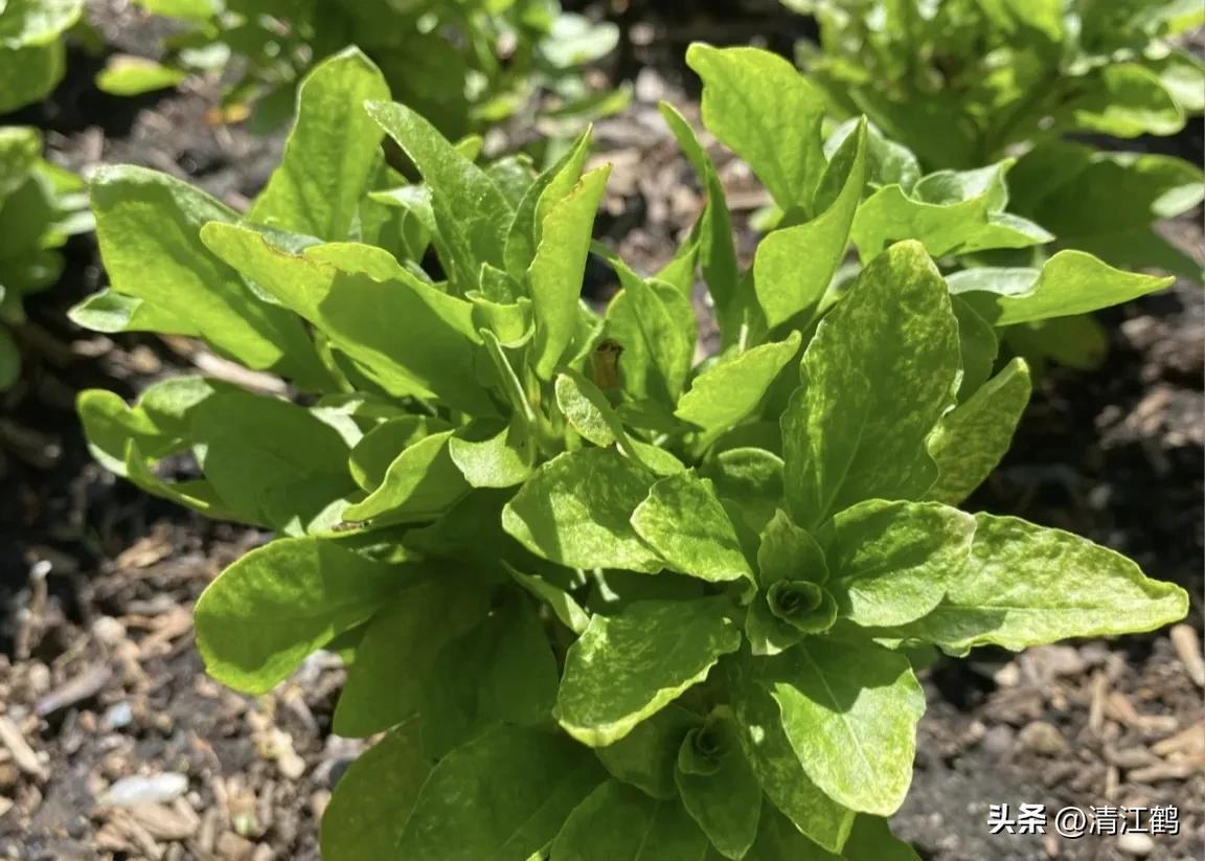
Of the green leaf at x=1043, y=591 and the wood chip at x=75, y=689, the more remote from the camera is the wood chip.
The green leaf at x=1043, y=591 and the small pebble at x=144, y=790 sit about 0.228 m from each other.
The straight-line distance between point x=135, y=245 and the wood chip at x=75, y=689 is 0.148 m.
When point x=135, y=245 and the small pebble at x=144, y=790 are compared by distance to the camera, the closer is point x=135, y=245.
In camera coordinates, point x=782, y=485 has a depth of 0.330 m.
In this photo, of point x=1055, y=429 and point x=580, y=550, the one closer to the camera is point x=580, y=550.
